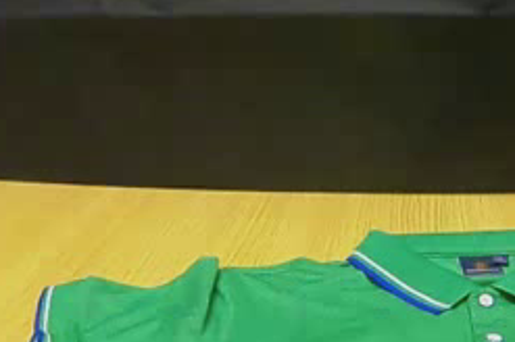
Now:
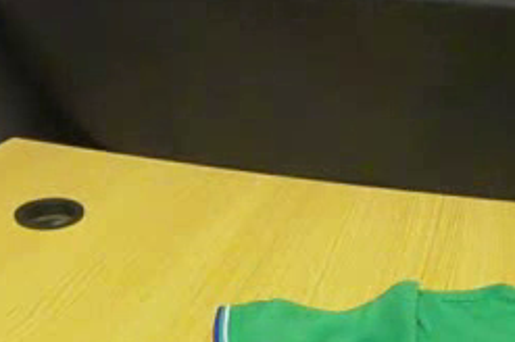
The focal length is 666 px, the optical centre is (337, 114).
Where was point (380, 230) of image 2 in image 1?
[206, 223]
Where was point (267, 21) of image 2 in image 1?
[93, 47]
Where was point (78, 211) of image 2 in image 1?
out of view
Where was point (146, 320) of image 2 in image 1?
out of view
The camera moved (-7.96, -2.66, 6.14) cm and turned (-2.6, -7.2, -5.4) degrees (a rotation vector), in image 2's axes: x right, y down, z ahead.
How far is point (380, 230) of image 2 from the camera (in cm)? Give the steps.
In image 1: (206, 223)
Lens distortion: too large to triangulate
Depth by eye ≈ 45.8 cm
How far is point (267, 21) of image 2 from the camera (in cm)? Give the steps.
In image 1: (93, 47)
Lens distortion: too large to triangulate
Depth by eye ≈ 50.4 cm
